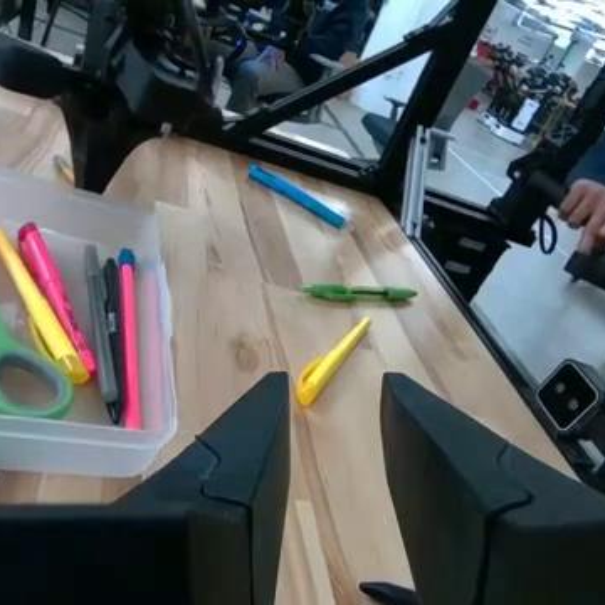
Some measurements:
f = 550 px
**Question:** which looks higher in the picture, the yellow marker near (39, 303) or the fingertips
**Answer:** In the picture, the yellow marker near (39, 303) appears higher than the fingertips.

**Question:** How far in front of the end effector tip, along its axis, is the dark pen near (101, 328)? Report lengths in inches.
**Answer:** The dark pen near (101, 328) is 7.6 in ahead.

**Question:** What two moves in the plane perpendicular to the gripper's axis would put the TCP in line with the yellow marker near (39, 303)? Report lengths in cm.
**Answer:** The in-plane displacement from the gripper axis to the yellow marker near (39, 303) amounts to 15.3 cm left and 4.6 cm down.

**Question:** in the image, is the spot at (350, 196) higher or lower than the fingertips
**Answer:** In the image, the spot at (350, 196) appears higher than the fingertips.

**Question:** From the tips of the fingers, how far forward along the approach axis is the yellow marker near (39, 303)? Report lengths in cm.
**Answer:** Something like 19.0 cm.

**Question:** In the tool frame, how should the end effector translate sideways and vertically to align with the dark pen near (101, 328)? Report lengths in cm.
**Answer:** In the gripper frame, pointing the fingers straight at the dark pen near (101, 328) calls for a shift of 12.0 cm left and 6.2 cm down.

